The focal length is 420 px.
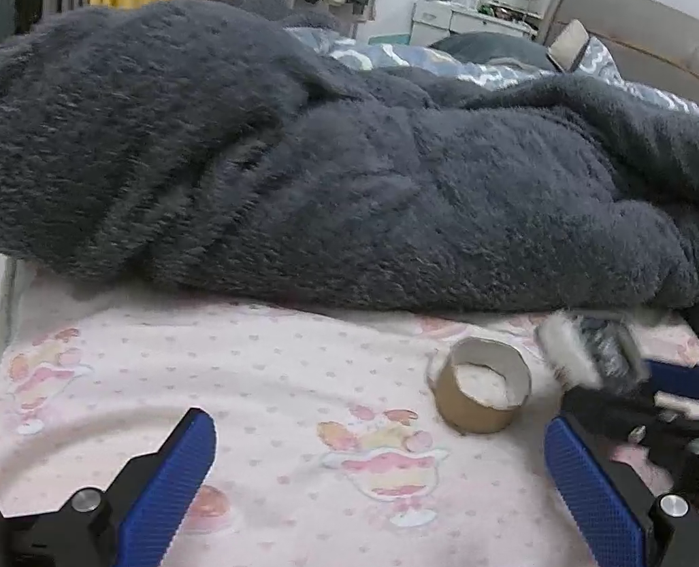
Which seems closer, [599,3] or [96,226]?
[96,226]

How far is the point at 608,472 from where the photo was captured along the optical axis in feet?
0.255

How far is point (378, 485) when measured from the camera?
148 millimetres

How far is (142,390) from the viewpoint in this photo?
15.7 centimetres

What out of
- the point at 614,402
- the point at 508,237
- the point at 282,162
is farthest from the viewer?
the point at 508,237

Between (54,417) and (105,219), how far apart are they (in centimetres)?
9.1

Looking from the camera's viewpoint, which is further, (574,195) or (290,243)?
(574,195)

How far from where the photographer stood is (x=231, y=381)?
0.565 feet

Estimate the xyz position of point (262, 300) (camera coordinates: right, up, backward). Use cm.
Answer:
(-4.6, -0.9, -21.7)

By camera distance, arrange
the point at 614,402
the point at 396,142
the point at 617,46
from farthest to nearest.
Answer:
the point at 617,46 → the point at 396,142 → the point at 614,402

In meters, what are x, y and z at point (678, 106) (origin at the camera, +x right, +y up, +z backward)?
(1.076, 0.608, -0.976)

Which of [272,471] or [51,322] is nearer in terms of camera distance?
[272,471]

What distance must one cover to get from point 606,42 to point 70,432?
6.773ft

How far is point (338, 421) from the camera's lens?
0.168m

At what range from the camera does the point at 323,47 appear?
1.789ft

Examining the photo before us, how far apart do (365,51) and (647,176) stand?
51.5 cm

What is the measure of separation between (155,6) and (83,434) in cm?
19.7

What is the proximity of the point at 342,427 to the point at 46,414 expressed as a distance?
13.0 cm

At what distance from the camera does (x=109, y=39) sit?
140mm

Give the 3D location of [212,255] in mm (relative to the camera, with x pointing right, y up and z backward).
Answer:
(-67, 14, -197)

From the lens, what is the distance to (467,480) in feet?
0.510

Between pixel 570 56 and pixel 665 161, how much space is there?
132.3 centimetres

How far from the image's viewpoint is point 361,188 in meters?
0.220
